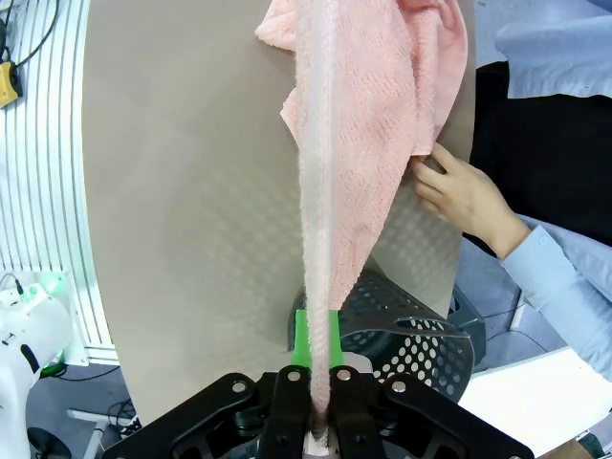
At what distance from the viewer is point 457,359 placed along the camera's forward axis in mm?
387

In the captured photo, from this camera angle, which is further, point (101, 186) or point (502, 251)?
point (101, 186)

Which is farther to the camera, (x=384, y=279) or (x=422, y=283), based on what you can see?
(x=422, y=283)

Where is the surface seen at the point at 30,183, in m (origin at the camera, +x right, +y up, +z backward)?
(-0.563, 0.105, -0.526)

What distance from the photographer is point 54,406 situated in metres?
1.583

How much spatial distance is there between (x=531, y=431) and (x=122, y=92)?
134.8cm

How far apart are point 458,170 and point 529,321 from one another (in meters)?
1.950

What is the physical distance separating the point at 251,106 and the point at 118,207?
23.6 centimetres

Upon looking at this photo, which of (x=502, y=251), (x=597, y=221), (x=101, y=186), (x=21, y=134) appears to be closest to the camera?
(x=597, y=221)

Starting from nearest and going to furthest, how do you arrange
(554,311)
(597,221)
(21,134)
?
(597,221), (554,311), (21,134)

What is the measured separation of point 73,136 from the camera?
52.1cm

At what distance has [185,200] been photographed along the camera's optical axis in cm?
45.4

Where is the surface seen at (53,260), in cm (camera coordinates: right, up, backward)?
(-53.5, -5.3, -57.9)

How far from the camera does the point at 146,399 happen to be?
542mm

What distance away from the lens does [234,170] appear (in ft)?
1.486

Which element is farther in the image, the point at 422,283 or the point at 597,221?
the point at 422,283

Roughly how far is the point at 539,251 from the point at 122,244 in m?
0.564

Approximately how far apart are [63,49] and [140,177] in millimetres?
362

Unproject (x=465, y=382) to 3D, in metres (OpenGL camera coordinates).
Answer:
(0.197, -0.187, -0.378)

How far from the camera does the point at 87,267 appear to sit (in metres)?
0.596

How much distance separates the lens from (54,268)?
583mm

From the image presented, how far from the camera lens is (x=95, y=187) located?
0.428m

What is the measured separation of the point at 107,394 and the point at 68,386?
0.283 meters
